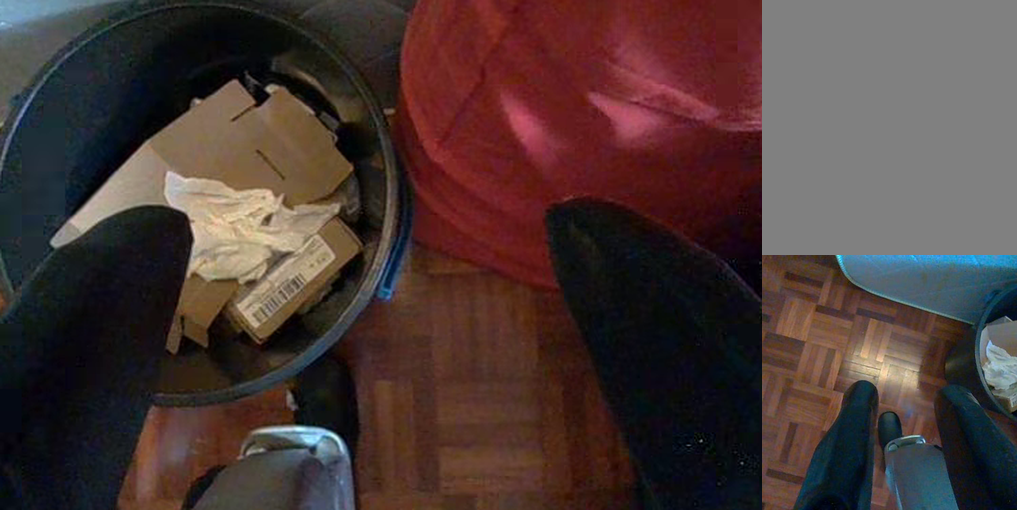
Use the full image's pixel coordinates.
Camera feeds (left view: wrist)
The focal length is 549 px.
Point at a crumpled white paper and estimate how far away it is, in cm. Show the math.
Position in the image: (240, 224)
Endpoints: (237, 278), (253, 188)
Size in pixels = √((253 − 237)² + (278 − 188)²) = 91 px
True size ≈ 8.0 cm
Depth = focal length × true size ÷ size in pixels = 549 × 8.0 ÷ 91 = 48.3 cm
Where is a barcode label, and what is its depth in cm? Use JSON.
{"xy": [286, 288], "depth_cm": 46.4}
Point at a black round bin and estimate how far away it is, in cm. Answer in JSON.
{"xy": [192, 194], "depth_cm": 48.8}
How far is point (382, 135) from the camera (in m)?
0.373
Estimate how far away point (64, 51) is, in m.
0.405
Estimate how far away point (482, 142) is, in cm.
30.8
